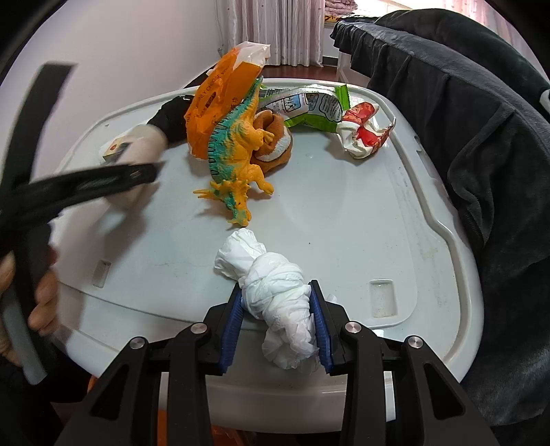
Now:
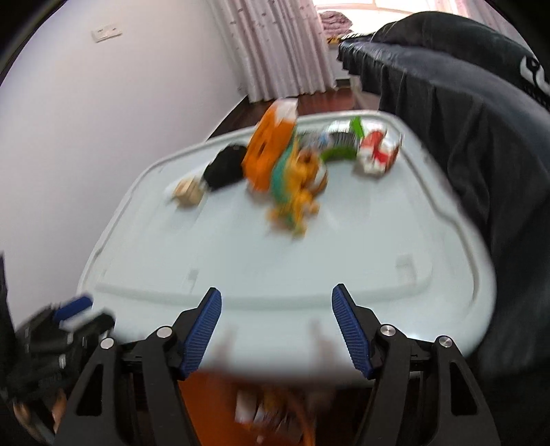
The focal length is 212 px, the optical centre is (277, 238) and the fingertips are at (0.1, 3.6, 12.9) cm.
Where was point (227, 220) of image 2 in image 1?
[155, 193]
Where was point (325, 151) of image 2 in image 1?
[295, 115]
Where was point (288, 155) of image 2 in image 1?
[242, 111]
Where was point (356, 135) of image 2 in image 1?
[339, 103]
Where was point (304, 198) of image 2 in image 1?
[254, 172]
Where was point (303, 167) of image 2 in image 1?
[260, 131]
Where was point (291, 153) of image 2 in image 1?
[246, 110]
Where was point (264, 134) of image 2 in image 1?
[218, 81]
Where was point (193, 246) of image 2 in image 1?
[109, 225]
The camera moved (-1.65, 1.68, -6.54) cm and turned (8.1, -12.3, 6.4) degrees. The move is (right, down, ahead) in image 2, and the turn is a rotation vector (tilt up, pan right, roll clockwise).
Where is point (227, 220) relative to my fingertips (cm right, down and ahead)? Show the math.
In image 1: (155, 193)
Lens distortion: too large to triangulate
Estimated depth ~ 27.4 cm
Right of the camera ~ -6.6 cm
Down from the camera ~ -2.4 cm
Offset = (right, down, depth) - fingertips = (-6.6, -2.4, 27.4) - (0.1, 3.6, 12.9) = (-6.7, -6.0, 14.5) cm
Between the fingers? no
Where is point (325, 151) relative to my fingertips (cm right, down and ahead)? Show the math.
In image 1: (295, 115)
Lens distortion: too large to triangulate
Estimated depth ~ 25.6 cm
Right of the camera ~ 6.3 cm
Down from the camera ~ -11.4 cm
Offset = (right, down, depth) - fingertips = (6.3, -11.4, 25.6) - (0.1, 3.6, 12.9) = (6.2, -15.0, 12.7) cm
Between the fingers? no
